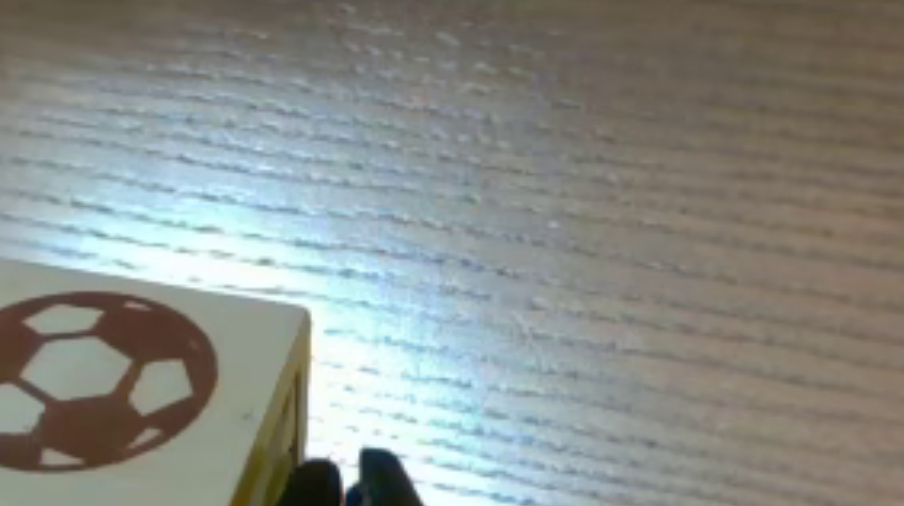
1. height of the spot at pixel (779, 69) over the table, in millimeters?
0 mm
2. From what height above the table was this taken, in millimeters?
172 mm
